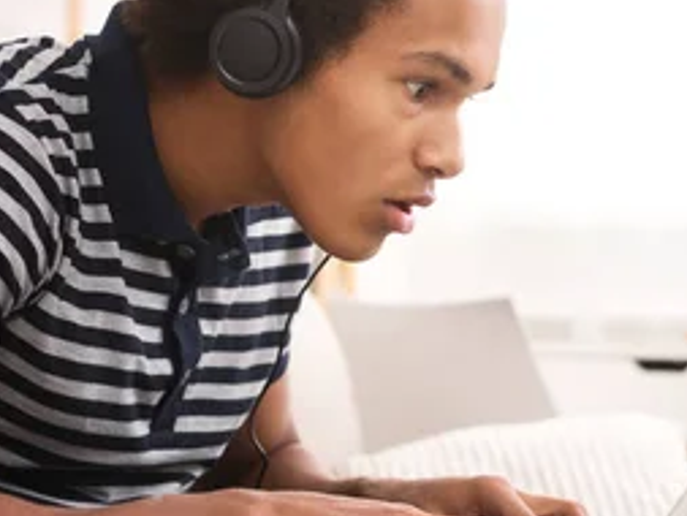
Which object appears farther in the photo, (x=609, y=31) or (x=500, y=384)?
(x=609, y=31)

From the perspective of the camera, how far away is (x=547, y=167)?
288 centimetres

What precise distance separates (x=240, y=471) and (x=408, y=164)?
340 mm

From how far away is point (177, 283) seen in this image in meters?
1.07

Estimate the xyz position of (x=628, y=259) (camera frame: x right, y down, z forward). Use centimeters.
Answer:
(44, 0, 280)

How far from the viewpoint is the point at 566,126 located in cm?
285

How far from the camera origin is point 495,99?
293 cm

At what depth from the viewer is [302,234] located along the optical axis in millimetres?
1239

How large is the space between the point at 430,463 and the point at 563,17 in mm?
1415

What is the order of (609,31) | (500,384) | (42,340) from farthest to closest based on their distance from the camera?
(609,31) → (500,384) → (42,340)

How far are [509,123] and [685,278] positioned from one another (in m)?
0.39

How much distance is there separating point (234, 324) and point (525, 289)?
1.78 meters

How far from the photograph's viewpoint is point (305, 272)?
1245 mm

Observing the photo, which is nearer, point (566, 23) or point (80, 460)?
point (80, 460)

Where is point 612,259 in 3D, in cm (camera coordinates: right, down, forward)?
(41, 0, 281)

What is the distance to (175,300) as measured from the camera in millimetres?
1068

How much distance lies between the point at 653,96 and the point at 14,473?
1.87 m

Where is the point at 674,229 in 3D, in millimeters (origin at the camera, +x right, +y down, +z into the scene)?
(499, -43, 2757)

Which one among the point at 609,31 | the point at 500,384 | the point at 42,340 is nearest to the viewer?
the point at 42,340

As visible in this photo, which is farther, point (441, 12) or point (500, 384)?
point (500, 384)

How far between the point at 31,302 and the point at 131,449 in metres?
0.12

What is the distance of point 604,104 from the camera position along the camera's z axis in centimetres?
281

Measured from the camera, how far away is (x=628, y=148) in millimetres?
2794
